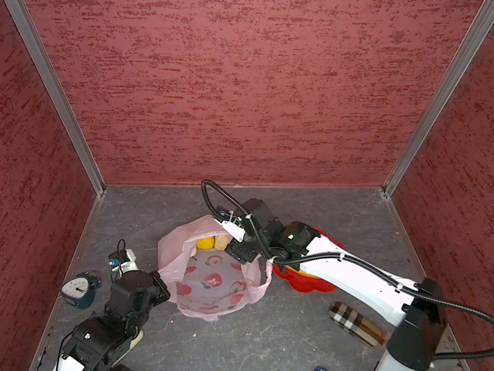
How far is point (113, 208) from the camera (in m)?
1.166
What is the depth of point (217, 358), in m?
0.826
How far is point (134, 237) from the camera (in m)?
1.083
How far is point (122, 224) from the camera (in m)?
1.118
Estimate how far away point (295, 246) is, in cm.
54.3
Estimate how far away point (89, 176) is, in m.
1.201
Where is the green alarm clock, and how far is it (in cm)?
(79, 290), 90.3 cm
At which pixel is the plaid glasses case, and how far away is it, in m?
(358, 326), 0.845 m
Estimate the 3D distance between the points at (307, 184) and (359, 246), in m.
0.343
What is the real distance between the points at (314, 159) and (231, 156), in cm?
32.2
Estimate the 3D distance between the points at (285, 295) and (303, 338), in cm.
13.9
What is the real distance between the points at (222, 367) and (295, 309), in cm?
27.2
